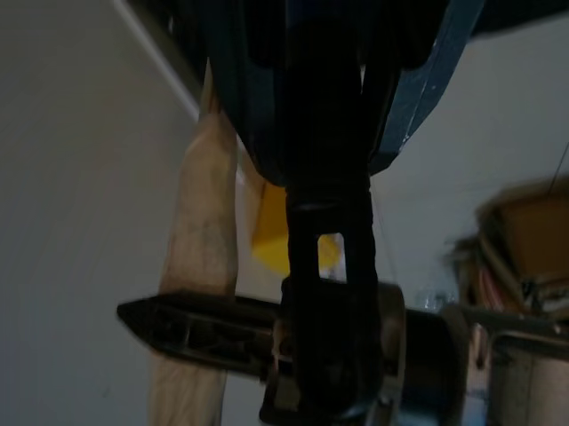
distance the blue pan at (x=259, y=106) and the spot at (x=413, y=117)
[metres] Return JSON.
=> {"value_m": 0.032}
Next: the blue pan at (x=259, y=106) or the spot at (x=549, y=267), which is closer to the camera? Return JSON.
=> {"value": "blue pan at (x=259, y=106)"}
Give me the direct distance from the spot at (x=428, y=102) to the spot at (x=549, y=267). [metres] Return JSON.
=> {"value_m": 1.032}
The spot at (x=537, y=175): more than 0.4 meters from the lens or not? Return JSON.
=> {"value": true}
